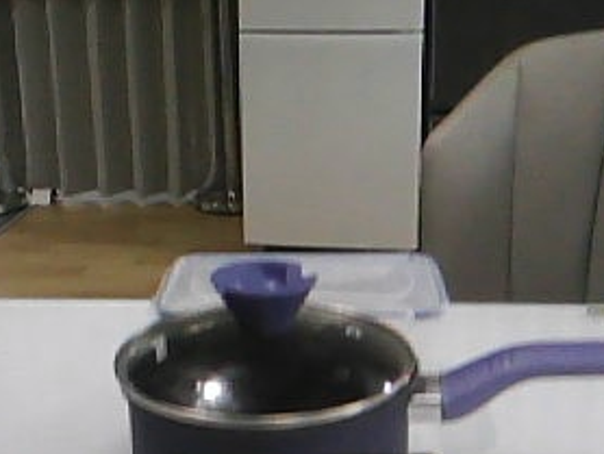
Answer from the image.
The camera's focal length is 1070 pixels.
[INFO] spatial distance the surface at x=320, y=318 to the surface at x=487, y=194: 102.8 centimeters
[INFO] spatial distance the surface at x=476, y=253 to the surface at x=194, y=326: 106.6 centimeters
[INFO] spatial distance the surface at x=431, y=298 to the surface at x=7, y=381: 32.0 centimeters
